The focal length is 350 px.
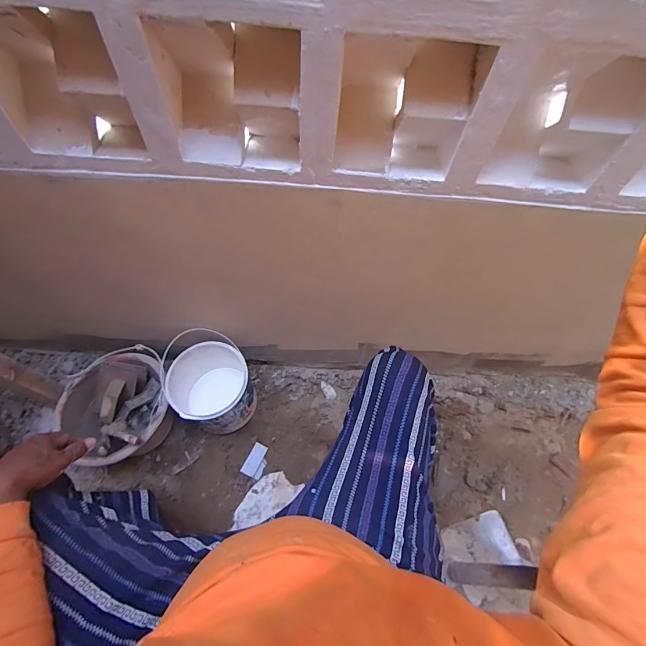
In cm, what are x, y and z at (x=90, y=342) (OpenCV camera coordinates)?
(-66.2, 5.6, 99.8)

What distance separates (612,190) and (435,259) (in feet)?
1.318

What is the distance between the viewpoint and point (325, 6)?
0.332 metres

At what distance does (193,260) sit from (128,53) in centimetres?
67.6

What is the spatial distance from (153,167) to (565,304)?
36.18 inches

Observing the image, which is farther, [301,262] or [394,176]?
[301,262]

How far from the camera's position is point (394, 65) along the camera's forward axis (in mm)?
404

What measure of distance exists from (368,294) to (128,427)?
0.679 meters

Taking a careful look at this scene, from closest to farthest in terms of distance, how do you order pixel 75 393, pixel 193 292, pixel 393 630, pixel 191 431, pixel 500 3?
1. pixel 393 630
2. pixel 500 3
3. pixel 75 393
4. pixel 191 431
5. pixel 193 292

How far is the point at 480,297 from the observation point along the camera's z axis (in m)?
0.867

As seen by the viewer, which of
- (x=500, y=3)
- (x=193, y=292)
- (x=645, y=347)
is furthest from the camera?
(x=193, y=292)

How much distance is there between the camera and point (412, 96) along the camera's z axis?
17.11 inches

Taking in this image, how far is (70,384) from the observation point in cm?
81.6

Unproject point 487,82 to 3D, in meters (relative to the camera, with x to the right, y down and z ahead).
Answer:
(0.181, -0.264, 0.384)

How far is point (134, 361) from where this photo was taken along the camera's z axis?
2.824 feet

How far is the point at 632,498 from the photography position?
0.218 meters

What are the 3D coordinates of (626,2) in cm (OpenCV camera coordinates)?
(27.8, -29.3, 32.0)

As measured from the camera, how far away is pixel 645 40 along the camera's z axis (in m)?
0.347

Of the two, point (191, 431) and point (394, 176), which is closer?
point (394, 176)

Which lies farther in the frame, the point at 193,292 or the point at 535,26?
the point at 193,292

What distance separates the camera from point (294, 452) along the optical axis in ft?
3.222

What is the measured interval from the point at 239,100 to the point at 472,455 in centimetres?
105.6

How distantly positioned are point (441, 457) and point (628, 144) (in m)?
0.878
